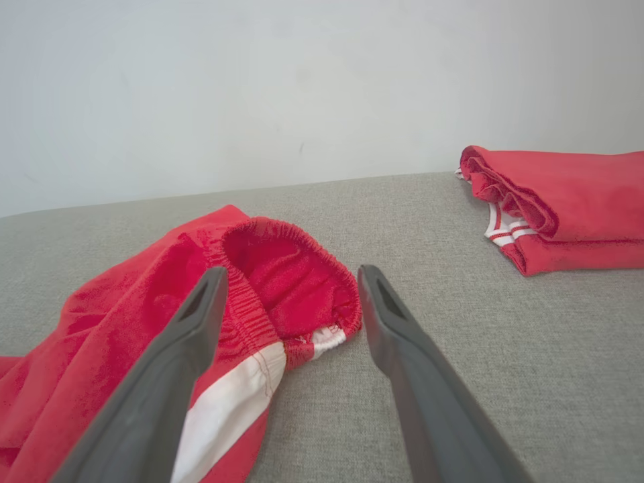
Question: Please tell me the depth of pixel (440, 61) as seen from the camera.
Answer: About 49.3 centimeters.

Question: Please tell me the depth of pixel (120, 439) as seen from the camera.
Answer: About 5.4 centimeters.

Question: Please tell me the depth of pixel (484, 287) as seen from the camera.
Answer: About 21.8 centimeters.

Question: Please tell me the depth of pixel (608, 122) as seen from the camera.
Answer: About 50.5 centimeters.

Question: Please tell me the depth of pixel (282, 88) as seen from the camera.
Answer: About 53.1 centimeters.

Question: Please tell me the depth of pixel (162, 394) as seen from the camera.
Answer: About 6.3 centimeters.

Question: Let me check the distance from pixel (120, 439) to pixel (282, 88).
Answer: About 55.1 centimeters, straight-line.

